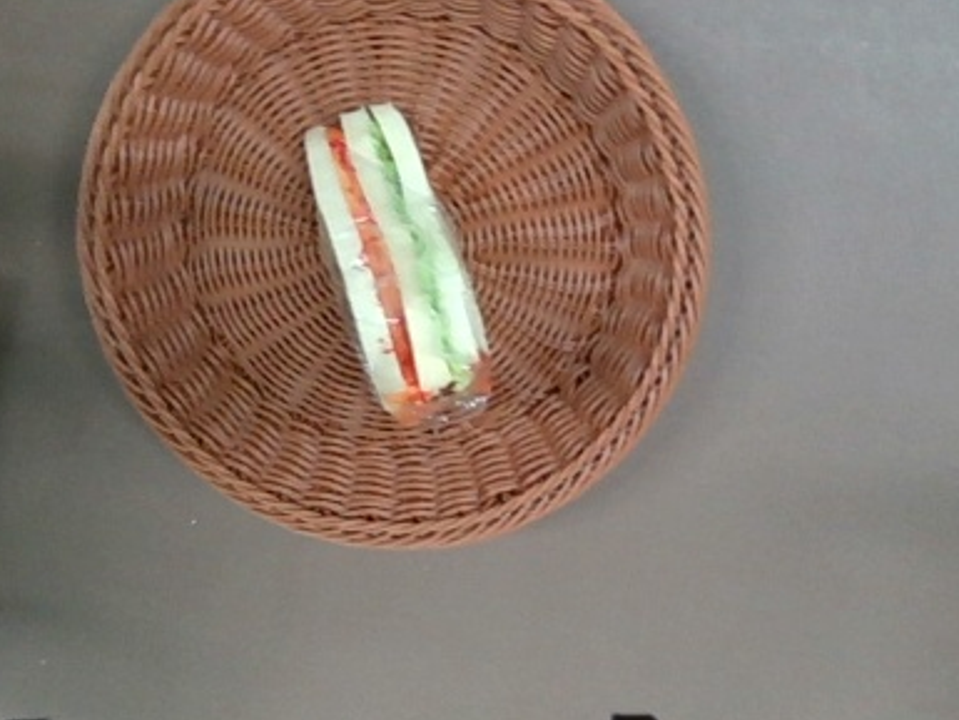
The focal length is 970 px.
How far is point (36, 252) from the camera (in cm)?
50.9
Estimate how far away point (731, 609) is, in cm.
54.0
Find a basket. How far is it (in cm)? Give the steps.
Position in the image: (541, 108)
Edges: (80, 232), (706, 232)
Apparent span = 706 - 80 = 626 px
Real span ≈ 28.8 cm
Depth = focal length · real span / apparent span = 970 · 28.8 / 626 = 44.6 cm
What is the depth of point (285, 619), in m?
0.556
